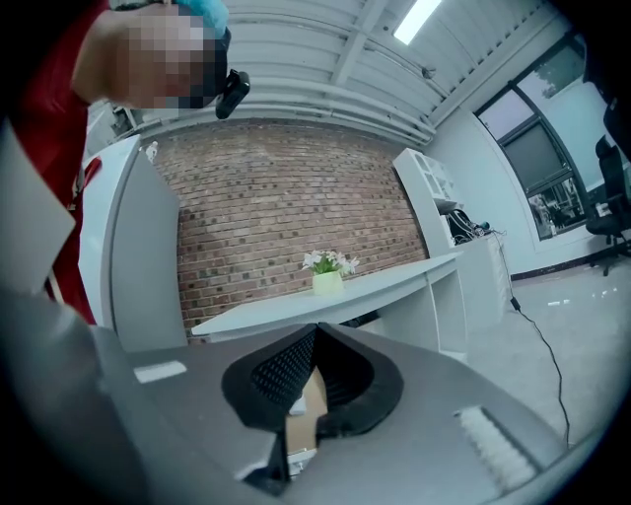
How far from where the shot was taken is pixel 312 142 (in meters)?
1.28

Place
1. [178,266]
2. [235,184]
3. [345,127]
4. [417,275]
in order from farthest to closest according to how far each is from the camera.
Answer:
[345,127]
[235,184]
[178,266]
[417,275]

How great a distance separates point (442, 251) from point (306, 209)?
1.26 metres

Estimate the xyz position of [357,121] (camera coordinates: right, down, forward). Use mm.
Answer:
(487, -1555, 1433)

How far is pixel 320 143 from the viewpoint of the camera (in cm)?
131.3

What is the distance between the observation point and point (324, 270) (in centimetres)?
56.6

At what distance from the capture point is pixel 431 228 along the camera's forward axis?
1208mm

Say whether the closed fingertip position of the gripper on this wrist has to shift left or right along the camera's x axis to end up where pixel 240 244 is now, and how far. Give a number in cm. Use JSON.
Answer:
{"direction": "left", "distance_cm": 48.4}

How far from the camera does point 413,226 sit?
4.541 feet

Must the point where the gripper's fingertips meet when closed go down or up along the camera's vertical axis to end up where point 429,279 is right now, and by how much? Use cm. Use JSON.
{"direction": "down", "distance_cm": 6.9}

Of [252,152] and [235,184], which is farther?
[252,152]

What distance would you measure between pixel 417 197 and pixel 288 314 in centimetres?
159.3

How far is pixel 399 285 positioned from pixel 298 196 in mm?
917

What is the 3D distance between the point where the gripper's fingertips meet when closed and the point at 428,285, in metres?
0.67

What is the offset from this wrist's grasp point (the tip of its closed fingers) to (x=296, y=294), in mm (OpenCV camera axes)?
(-108, 190, 700)

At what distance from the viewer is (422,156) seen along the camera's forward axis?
1308 millimetres

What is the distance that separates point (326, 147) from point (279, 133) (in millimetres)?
486

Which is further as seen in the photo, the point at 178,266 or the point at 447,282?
the point at 178,266

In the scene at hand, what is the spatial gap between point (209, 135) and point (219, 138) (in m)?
0.13

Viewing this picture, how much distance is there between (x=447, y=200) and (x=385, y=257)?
1014mm

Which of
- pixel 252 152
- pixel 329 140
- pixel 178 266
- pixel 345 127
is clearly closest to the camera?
pixel 178 266

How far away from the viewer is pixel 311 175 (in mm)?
1175

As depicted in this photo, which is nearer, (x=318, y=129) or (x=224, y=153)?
(x=224, y=153)

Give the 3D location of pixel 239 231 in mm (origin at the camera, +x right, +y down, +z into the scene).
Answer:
(-510, -128, 909)

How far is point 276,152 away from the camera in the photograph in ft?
3.75

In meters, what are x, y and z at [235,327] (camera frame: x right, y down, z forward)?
(-0.201, 0.190, 0.316)

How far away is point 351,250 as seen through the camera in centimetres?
110.5
